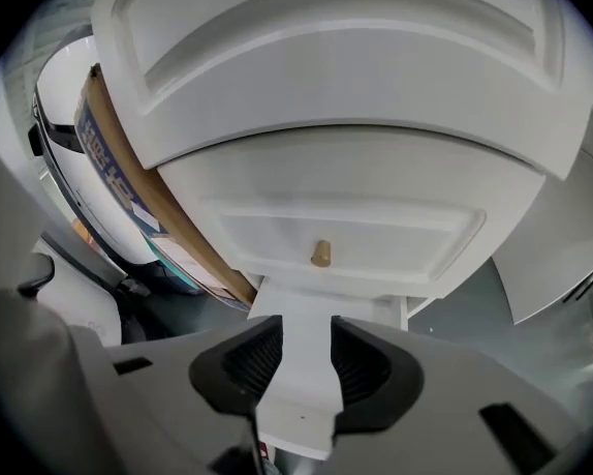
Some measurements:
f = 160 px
Give the depth of the surface at (350, 189) relative to the camera. Answer: I'd estimate 4.3 inches.
depth from camera for the surface at (361, 181) Answer: Approximately 4.0 inches.
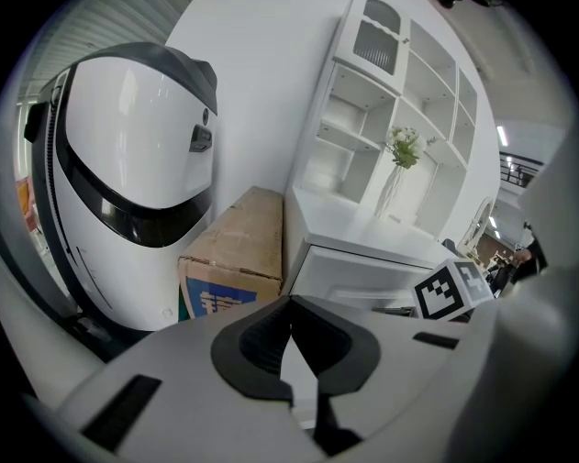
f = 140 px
Give the depth of the surface at (415, 265) relative to the camera. Answer: I'd estimate 8.2 inches.
depth from camera for the surface at (306, 210) Answer: Approximately 9.7 inches.
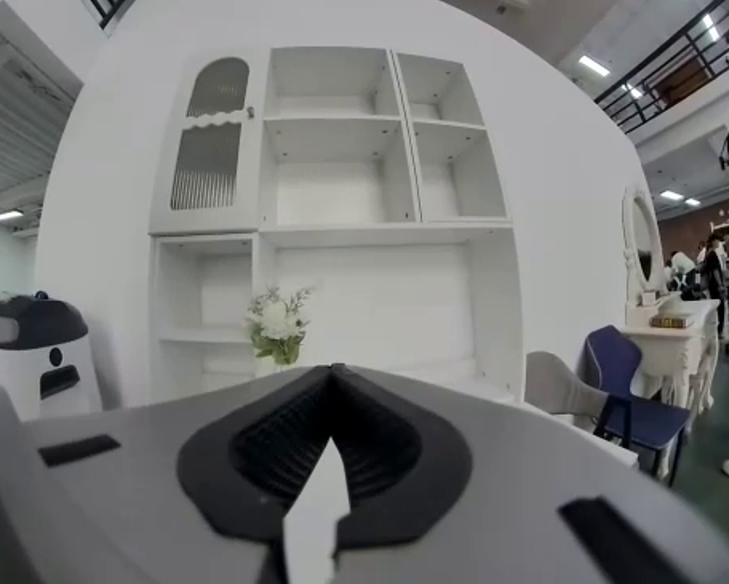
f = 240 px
Give the depth of the surface at (215, 101) relative to the camera. Answer: I'd estimate 18.6 inches.
depth from camera for the surface at (459, 335) Answer: Approximately 35.0 inches.
